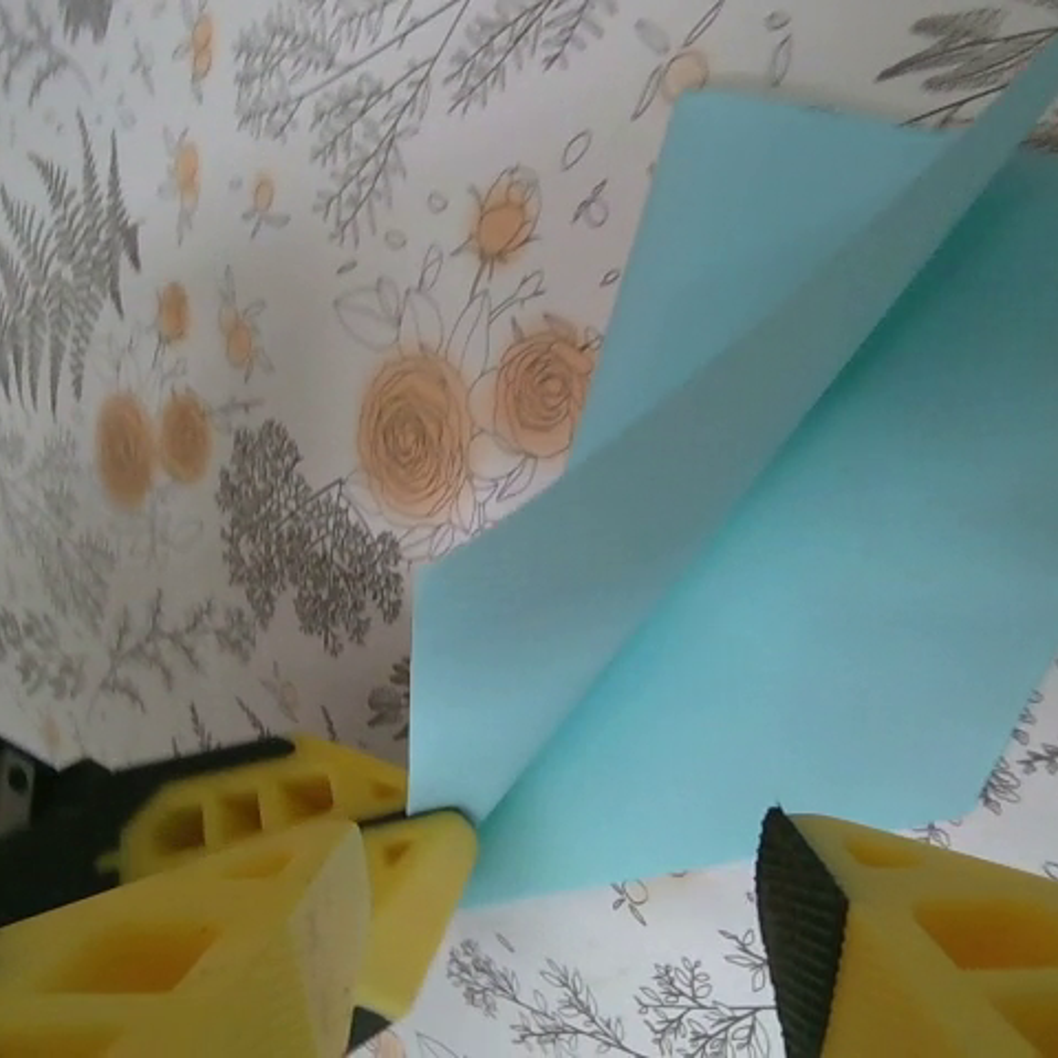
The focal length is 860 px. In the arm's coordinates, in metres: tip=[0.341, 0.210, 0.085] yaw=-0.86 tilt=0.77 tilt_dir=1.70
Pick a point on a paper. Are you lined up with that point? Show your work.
Paper: at (818, 574)
Going straight down, the gripper lands at: (828, 713)
Gap right in the picture: about -0.001 m
Gap up in the picture: about 0.025 m
Picture right, in the arm's axes = (cos(yaw), sin(yaw)) = (cos(-0.86), sin(-0.86)) = (0.652, -0.758)
Picture up, in the arm's axes = (-sin(yaw), cos(yaw)) = (0.758, 0.652)
Move = gap right * picture right + gap up * picture up = -0.001 * (0.652, -0.758) + 0.025 * (0.758, 0.652) = (0.018, 0.017) m
Goal = tip + move = (0.341, 0.210) + (0.018, 0.017) = (0.359, 0.227) m
Distance to move = sqrt(0.018^2 + 0.017^2) = 0.025 m
Lined up (within 0.02 m)? 0.025 >= 0.02, so no
